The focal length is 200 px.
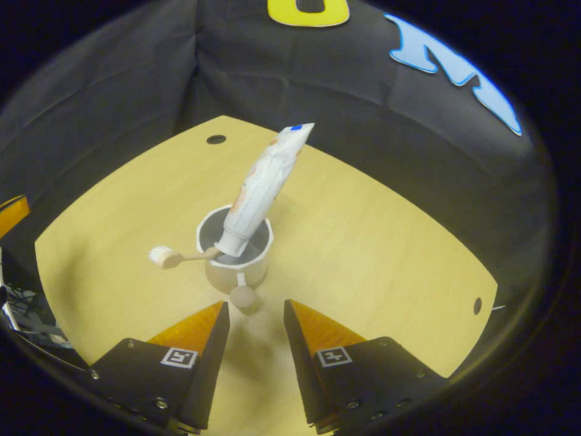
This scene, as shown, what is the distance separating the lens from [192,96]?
835mm

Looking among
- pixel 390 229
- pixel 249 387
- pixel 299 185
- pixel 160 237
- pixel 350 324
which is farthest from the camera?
pixel 299 185

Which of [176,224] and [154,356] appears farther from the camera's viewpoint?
[176,224]

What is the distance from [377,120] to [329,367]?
0.560 m

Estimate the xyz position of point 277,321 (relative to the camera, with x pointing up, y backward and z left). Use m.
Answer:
(-0.148, -0.223, 0.011)

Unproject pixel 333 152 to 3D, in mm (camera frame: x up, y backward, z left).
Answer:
(230, -581, -140)

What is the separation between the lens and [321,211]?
370mm

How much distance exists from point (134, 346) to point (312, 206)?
0.358 m

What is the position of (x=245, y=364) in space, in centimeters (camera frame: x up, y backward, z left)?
(-20.3, -17.6, 4.5)

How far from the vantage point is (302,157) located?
1.637ft

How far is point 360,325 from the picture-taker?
0.228 meters

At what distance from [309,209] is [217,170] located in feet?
0.760

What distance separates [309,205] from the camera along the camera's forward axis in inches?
14.87

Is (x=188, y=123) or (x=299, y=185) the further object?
(x=188, y=123)

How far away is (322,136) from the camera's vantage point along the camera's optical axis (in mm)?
575

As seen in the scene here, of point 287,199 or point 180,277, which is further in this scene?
point 287,199

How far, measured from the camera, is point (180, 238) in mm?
292

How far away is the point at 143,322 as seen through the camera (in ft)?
0.612

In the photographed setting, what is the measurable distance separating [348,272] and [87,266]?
1.567ft

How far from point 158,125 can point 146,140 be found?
136 millimetres

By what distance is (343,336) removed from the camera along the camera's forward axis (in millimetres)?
92

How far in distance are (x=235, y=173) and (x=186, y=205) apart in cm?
13.7

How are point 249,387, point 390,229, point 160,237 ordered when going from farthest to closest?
point 390,229, point 160,237, point 249,387
